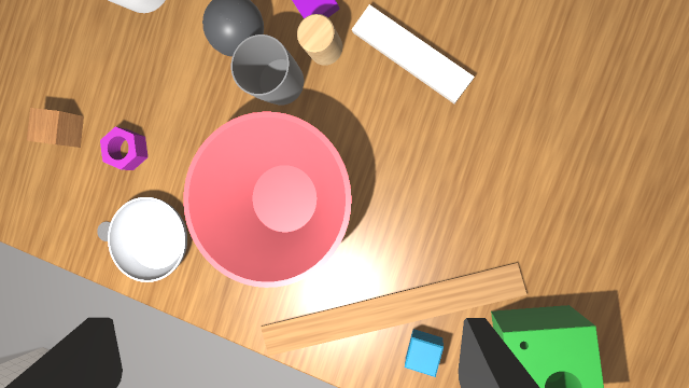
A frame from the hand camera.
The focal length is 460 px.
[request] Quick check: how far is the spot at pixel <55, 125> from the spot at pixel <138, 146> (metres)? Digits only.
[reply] 0.08
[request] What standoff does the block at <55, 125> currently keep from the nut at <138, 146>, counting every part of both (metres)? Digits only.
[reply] 0.04
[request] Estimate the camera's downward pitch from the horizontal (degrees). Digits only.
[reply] 80
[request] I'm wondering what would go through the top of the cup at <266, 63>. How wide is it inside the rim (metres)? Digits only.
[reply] 0.05
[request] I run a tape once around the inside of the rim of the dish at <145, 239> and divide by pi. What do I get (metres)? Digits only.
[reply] 0.08
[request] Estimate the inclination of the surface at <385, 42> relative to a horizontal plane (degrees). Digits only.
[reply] 0
